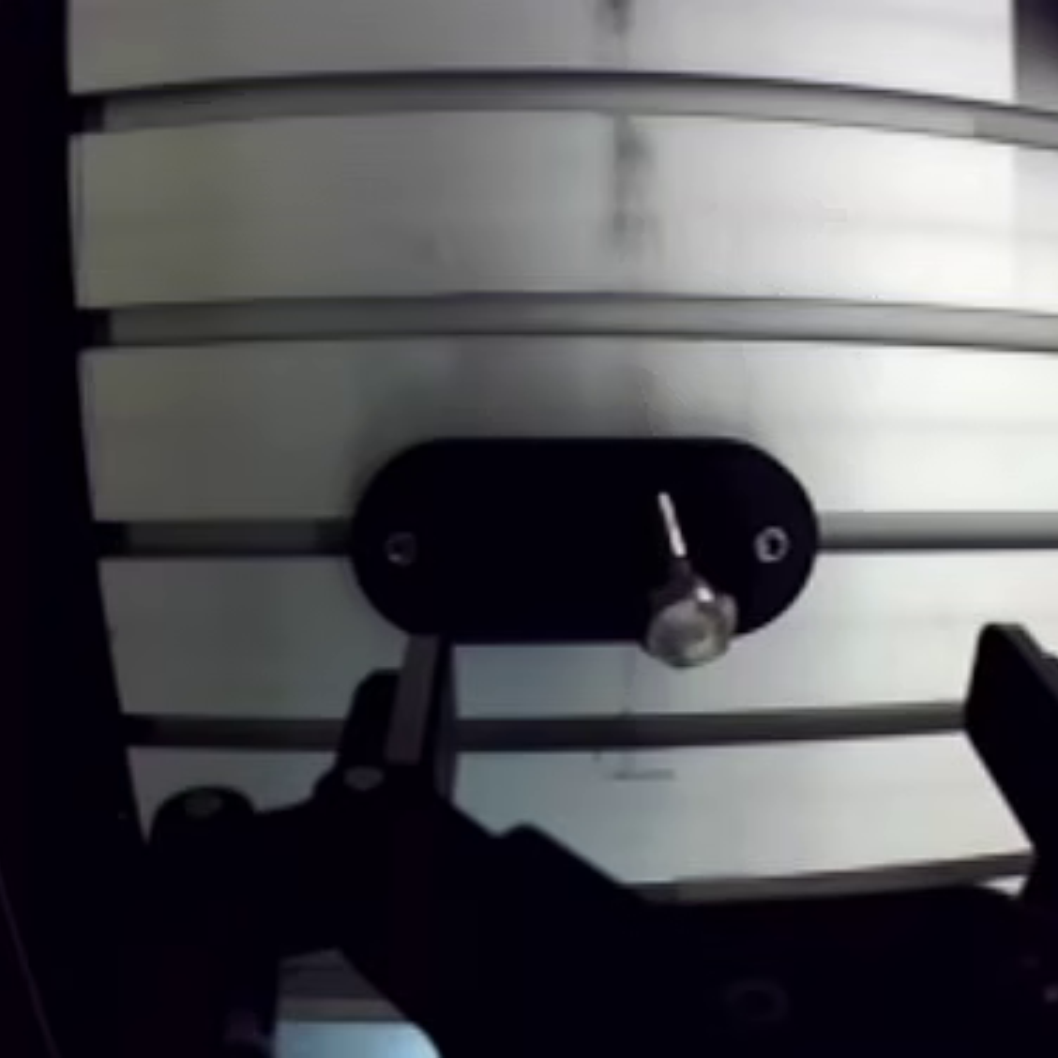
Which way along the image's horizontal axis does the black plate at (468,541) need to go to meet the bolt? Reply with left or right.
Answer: right
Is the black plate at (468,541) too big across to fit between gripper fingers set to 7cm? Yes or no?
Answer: no
